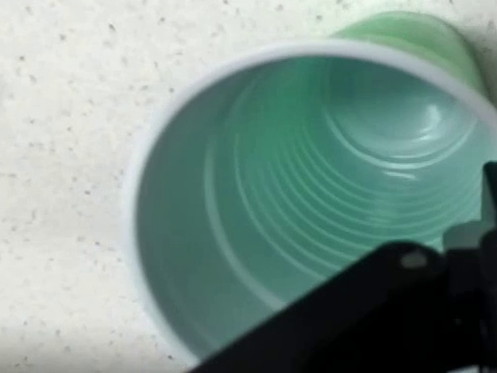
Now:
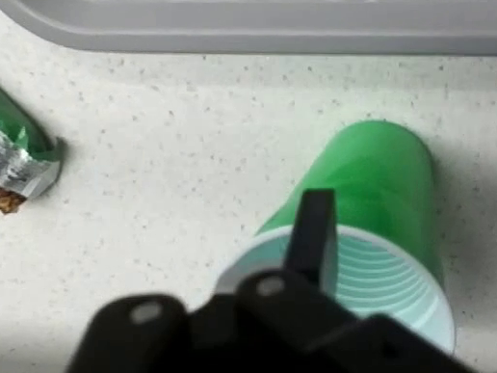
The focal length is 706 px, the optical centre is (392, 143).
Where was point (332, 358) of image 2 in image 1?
on the gripper
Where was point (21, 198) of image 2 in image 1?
out of view
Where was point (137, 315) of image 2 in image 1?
on the gripper
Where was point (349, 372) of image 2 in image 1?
on the gripper
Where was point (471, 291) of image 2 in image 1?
out of view
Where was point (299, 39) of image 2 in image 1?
out of view
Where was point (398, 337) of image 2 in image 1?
on the gripper
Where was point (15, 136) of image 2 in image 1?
out of view
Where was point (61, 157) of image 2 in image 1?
out of view
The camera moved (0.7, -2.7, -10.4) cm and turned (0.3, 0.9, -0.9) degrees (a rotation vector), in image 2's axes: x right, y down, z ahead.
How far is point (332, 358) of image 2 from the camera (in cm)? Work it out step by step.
Match in image 1: it moves with the camera, so can't triangulate
Estimated depth ≈ 9.1 cm
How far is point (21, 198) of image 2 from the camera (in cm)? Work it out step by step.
Match in image 1: out of view, so can't triangulate
Estimated depth ≈ 38.2 cm
